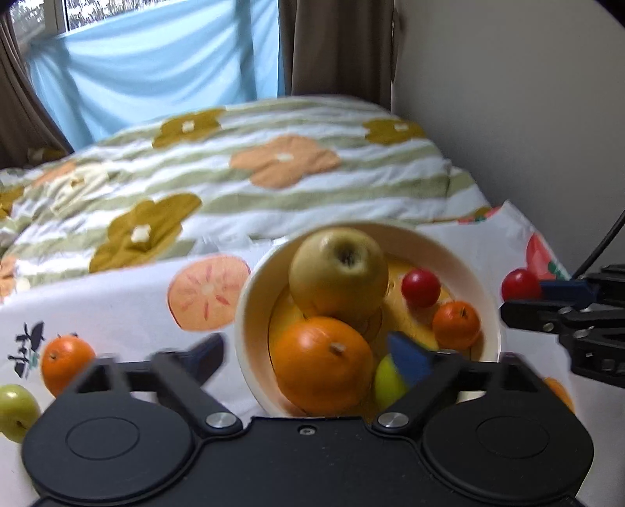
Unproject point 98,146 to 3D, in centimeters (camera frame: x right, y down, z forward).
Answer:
(-83.6, -49.8, 86.2)

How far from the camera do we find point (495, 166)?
72.7 centimetres

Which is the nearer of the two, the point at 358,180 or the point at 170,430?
the point at 170,430

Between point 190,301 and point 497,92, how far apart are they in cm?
93.9

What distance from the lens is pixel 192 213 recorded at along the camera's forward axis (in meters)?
0.59

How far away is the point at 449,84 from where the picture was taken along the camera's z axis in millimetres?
786

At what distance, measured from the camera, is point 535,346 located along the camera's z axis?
0.664 ft

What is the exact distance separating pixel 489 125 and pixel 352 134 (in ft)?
1.47

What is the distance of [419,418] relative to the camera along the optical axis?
0.203 ft

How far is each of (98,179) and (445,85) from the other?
1.23 metres

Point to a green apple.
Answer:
(16, 412)

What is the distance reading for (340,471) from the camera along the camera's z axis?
1.84 inches

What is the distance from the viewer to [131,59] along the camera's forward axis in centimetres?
89.8

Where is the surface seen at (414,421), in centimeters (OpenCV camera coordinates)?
(2.6, 3.7, 6.1)

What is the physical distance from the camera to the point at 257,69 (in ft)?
3.80

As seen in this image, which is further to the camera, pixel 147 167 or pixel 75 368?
pixel 147 167

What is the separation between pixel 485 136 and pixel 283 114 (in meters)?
0.68

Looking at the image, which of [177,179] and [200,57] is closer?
[177,179]

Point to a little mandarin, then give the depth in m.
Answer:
(456, 326), 0.186 m
